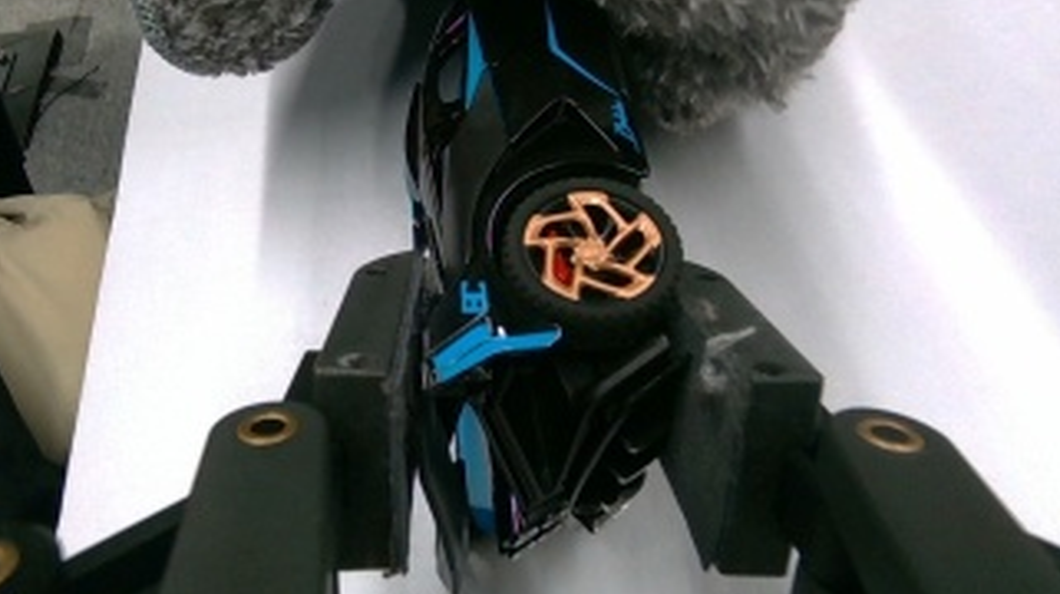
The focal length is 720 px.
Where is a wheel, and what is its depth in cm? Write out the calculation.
Position in the image: (592, 242)
Endpoints: (500, 264), (678, 264)
Span in the image = 678 − 500 = 178 px
Physical span ≈ 1.9 cm
Distance from the camera = focal length × physical span ÷ span in the image = 720 × 1.9 ÷ 178 = 7.7 cm
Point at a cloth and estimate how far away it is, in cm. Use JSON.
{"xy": [37, 235], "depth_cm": 29.5}
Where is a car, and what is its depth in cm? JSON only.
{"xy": [546, 245], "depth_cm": 7.7}
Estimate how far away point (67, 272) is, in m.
0.283
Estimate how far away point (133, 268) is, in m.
0.170
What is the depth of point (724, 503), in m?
0.066
